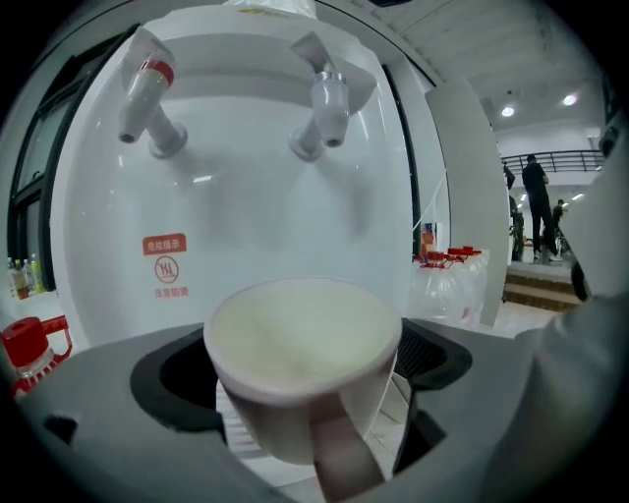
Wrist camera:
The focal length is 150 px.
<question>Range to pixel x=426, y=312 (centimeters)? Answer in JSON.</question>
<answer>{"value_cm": 40.7}</answer>
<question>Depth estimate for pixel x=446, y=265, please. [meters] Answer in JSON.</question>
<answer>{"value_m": 0.460}</answer>
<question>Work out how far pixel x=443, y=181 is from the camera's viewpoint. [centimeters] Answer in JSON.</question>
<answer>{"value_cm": 84.4}</answer>
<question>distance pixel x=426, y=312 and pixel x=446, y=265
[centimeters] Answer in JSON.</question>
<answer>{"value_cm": 21.0}</answer>
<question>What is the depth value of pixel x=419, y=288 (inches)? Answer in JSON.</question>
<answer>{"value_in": 17.9}</answer>
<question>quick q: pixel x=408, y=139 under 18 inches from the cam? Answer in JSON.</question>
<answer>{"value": false}</answer>
